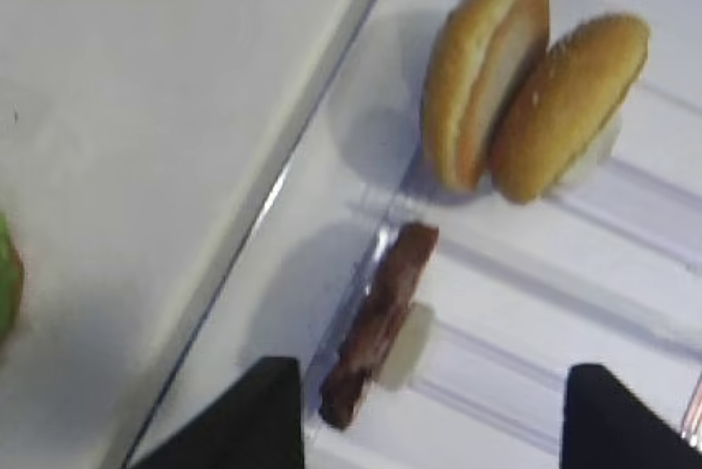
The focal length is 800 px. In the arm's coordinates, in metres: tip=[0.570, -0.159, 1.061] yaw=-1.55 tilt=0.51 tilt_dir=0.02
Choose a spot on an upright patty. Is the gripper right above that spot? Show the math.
Upright patty: pixel (382, 320)
Where the gripper would land: (438, 363)
Error right in the image ~ -0.021 m
Error up in the image ~ 0.016 m
Image right, in the arm's axes = (cos(yaw), sin(yaw)) = (cos(-1.55), sin(-1.55)) = (0.021, -1.000)
Image up, in the arm's axes = (-sin(yaw), cos(yaw)) = (1.000, 0.021)
Move = error right * image right + error up * image up = -0.021 * (0.021, -1.000) + 0.016 * (1.000, 0.021) = (0.016, 0.021) m
Goal = tip + move = (0.570, -0.159) + (0.016, 0.021) = (0.586, -0.138) m
Distance to move = sqrt(0.016**2 + 0.021**2) = 0.026 m
Lined up (within 0.02 m)? 0.026 >= 0.02, so no
